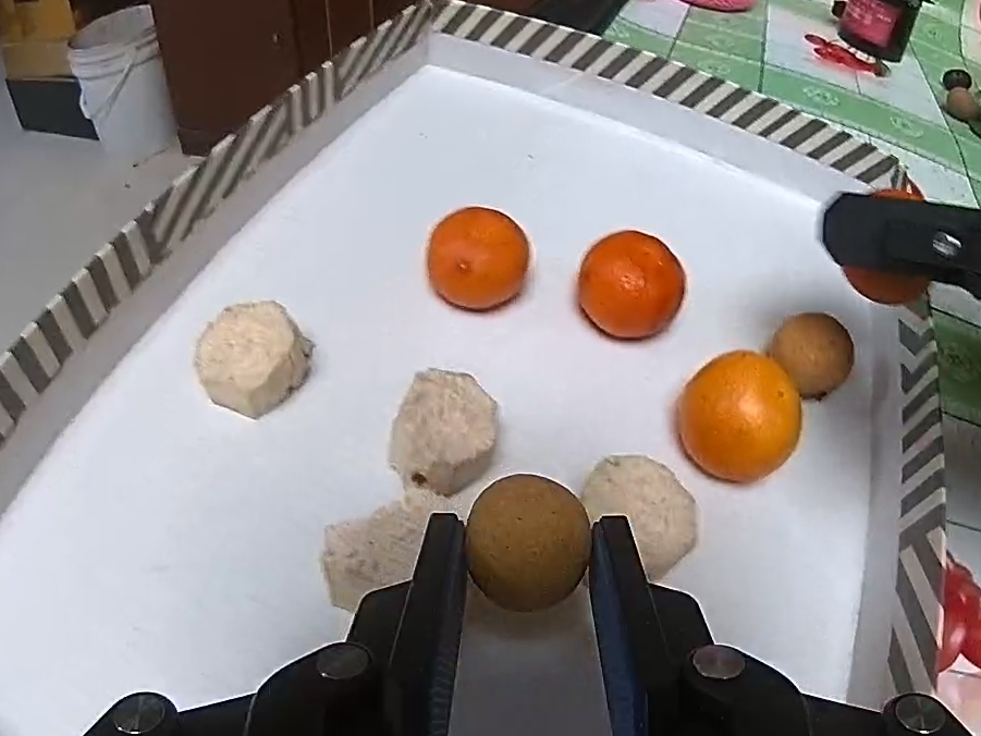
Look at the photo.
Suppose the bigger orange located at (740, 420) gets carried past the small round brown fruit located at (529, 534) to its far side. Would it go left or right across the image? Left
With x increasing toward the image's left edge, which of the bigger orange located at (740, 420) or the small round brown fruit located at (529, 534) has the larger x? The small round brown fruit
Reading the image line by line, starting at the top like a page of text, which of the small round brown fruit located at (529, 534) or the bigger orange located at (740, 420) comes earlier? The bigger orange
